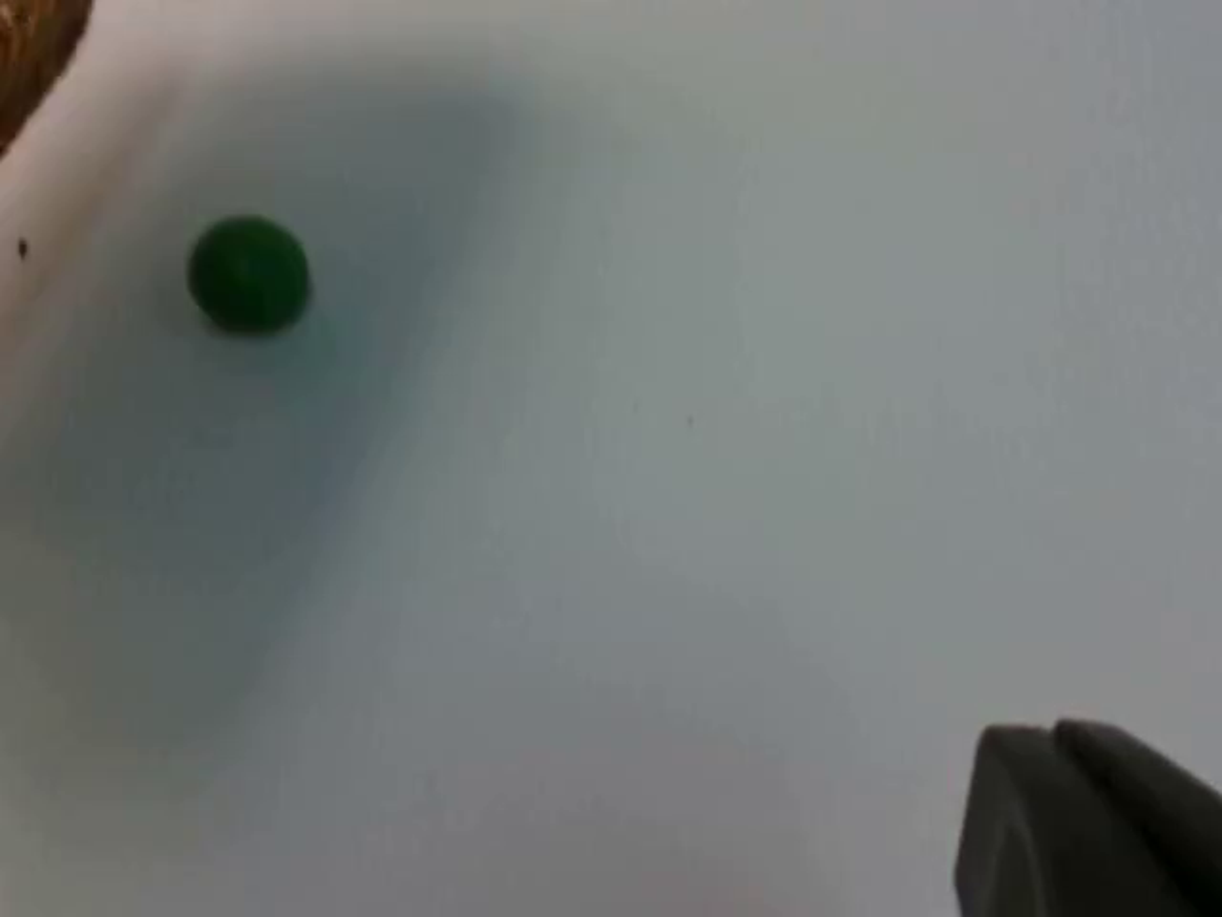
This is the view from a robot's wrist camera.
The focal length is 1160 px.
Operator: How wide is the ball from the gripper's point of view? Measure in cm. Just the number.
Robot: 4.3
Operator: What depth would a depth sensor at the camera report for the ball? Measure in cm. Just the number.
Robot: 42.6
